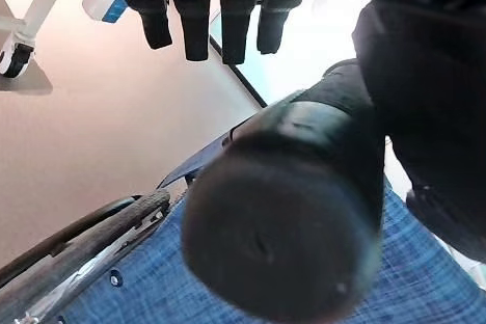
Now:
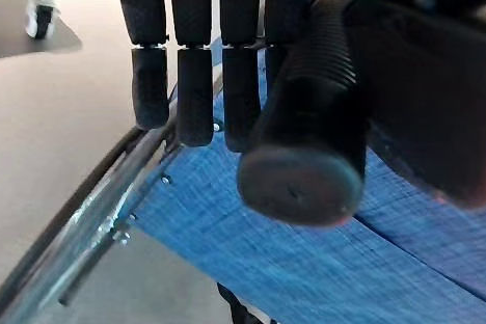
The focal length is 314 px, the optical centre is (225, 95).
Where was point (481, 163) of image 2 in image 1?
on the gripper
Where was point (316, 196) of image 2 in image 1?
on the gripper
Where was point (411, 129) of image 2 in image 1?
on the gripper
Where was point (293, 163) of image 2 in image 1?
on the gripper
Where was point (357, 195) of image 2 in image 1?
on the gripper
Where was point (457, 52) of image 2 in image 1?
on the gripper
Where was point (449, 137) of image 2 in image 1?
on the gripper
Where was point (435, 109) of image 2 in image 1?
on the gripper
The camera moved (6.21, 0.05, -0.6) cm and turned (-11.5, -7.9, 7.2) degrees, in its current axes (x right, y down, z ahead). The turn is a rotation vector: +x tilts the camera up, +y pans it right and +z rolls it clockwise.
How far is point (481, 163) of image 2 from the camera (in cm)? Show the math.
In image 1: it moves with the camera, so can't triangulate
Depth ≈ 6.0 cm
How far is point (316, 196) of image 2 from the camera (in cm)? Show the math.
In image 1: it moves with the camera, so can't triangulate
Depth ≈ 6.4 cm
